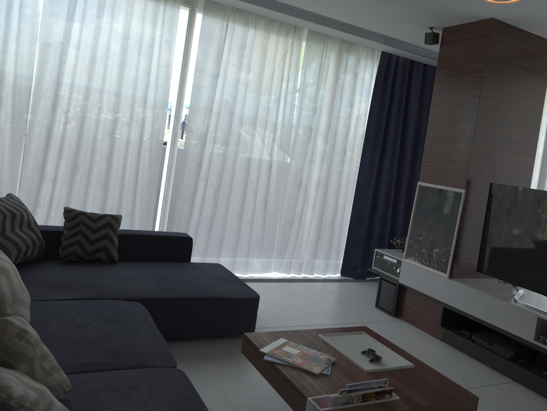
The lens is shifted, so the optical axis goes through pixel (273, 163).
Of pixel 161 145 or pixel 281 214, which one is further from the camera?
pixel 281 214

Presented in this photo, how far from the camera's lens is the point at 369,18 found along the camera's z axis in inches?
162

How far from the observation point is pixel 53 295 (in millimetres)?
2671

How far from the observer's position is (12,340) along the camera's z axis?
143 cm

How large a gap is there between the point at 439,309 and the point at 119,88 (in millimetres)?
3211

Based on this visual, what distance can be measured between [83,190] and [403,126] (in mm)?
3560

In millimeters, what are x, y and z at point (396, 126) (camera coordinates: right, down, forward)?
(1416, -430, 5451)

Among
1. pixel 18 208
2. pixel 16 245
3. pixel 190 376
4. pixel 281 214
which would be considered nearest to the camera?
pixel 190 376

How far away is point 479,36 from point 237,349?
2.96 meters

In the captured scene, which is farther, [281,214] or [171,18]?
[281,214]

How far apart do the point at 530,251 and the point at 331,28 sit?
103 inches

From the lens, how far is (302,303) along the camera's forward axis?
4.16 m

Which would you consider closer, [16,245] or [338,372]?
[338,372]

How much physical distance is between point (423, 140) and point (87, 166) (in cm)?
374

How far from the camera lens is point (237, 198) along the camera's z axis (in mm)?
4662

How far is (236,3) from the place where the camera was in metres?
4.26

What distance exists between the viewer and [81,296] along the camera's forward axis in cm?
270

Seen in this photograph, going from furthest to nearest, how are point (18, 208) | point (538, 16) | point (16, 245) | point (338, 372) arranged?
point (538, 16), point (18, 208), point (16, 245), point (338, 372)

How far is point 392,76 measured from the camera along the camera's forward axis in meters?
5.33

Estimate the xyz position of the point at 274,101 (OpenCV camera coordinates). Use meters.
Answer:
(0.01, -0.62, 4.74)

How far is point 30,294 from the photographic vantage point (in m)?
2.62

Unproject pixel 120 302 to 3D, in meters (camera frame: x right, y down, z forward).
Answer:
(-0.88, 0.80, 2.72)

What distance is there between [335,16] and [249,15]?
836mm
